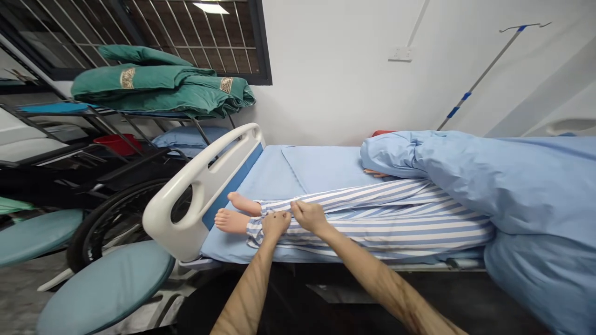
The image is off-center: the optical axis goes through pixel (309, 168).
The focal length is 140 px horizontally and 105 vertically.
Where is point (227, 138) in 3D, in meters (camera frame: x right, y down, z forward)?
(-0.345, -0.165, 0.610)

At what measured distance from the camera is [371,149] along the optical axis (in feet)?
2.510

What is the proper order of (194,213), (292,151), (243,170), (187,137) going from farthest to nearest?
(187,137) > (292,151) > (243,170) > (194,213)

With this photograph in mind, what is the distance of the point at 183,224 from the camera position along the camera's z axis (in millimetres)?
407

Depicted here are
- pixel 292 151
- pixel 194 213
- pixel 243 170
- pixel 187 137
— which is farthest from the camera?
pixel 187 137

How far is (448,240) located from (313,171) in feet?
2.027

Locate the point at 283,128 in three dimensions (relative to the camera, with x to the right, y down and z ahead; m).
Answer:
(-0.255, -0.519, 1.423)

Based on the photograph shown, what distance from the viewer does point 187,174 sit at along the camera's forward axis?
41.6 centimetres

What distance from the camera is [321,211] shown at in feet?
1.192

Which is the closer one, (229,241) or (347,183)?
(229,241)

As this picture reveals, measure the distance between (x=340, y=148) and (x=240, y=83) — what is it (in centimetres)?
95.7

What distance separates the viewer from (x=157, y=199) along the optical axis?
35.0 cm

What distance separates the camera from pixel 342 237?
1.070ft

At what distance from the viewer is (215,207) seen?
525mm

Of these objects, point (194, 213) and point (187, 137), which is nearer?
point (194, 213)

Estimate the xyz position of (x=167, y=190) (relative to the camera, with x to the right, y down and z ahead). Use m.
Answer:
(-0.361, 0.074, 0.369)

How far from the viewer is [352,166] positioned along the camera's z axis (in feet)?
2.978

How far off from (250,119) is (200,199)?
116.6 centimetres

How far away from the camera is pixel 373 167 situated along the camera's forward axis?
2.669 ft

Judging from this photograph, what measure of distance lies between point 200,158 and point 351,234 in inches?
22.46

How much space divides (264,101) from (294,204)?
130.9 cm

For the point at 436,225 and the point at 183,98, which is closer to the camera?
the point at 436,225

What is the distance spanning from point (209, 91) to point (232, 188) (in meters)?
0.825
